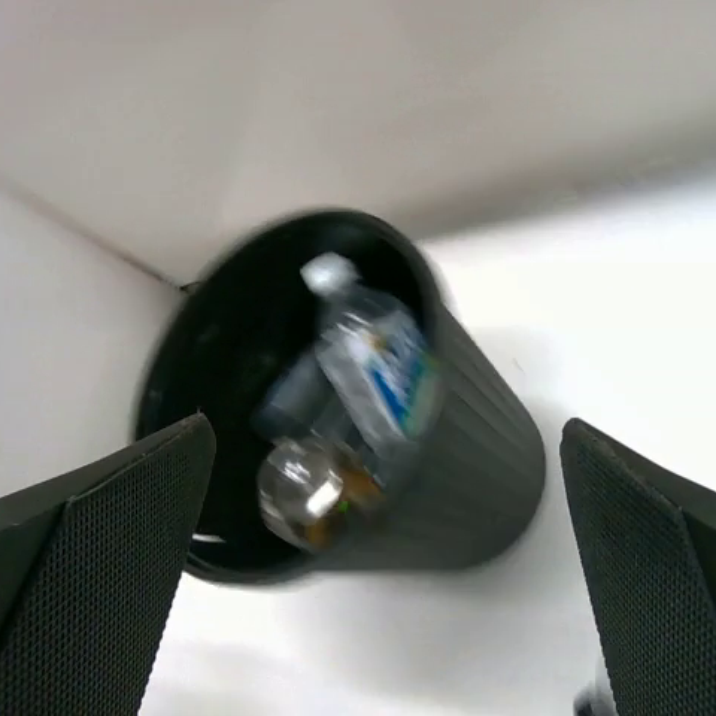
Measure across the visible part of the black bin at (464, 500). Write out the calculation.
Physical size ≈ 24.0 cm
Edges: (259, 233), (389, 568)
Apparent size = √((389 - 259)² + (568 - 233)²) = 359 px
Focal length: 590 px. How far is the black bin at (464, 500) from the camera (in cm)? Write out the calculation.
Distance from the camera = focal length × physical size / apparent size = 590 × 24.0 / 359 = 39.4 cm
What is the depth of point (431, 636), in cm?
51.6
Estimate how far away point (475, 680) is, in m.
0.48
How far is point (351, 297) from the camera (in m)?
0.40
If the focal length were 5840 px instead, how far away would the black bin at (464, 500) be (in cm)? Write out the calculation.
Distance from the camera = focal length × physical size / apparent size = 5840 × 24.0 / 359 = 390.4 cm
